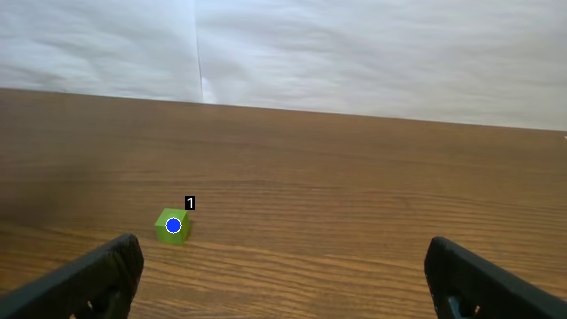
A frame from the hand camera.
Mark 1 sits 23.4 cm from the gripper's fingertips.
